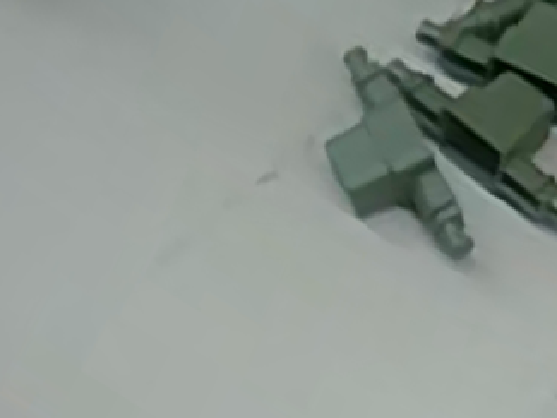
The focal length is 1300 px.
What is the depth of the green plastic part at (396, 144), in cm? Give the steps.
Edges: (350, 49), (457, 259)
Physical size ≈ 6.4 cm
Apparent size = sqrt((457 - 350)^2 + (259 - 49)^2) = 236 px
Distance from the camera = focal length * physical size / apparent size = 1300 * 6.4 / 236 = 35.3 cm
